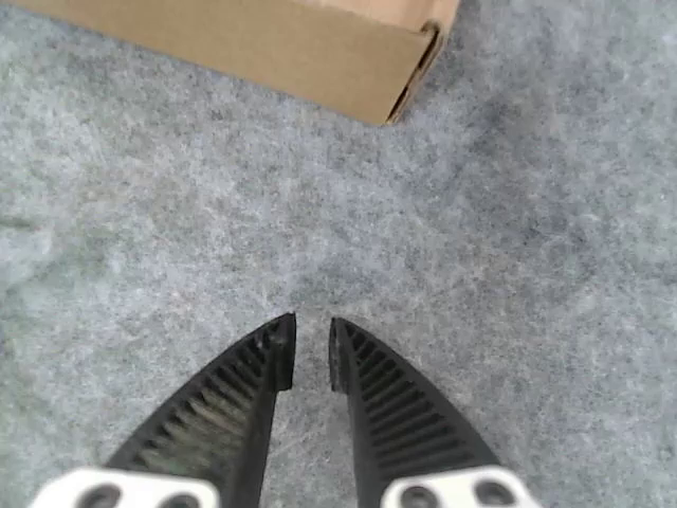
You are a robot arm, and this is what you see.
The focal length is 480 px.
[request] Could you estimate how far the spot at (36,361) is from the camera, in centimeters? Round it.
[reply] About 15 cm
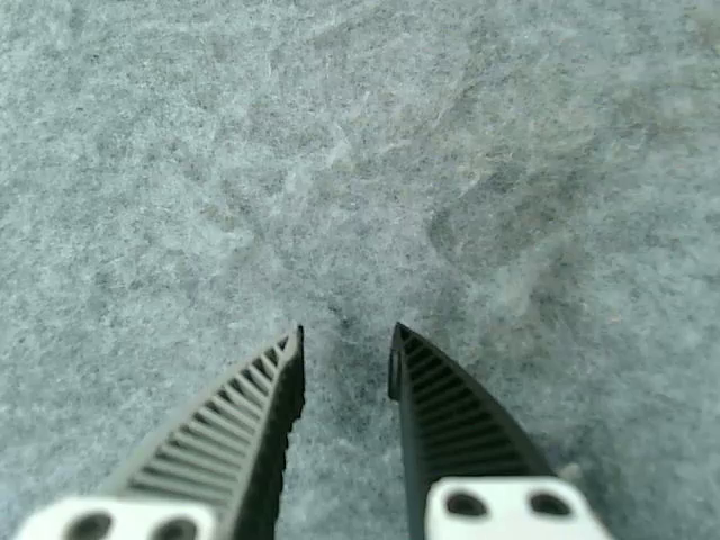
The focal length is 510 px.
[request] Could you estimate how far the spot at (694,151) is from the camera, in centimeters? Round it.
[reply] About 16 cm
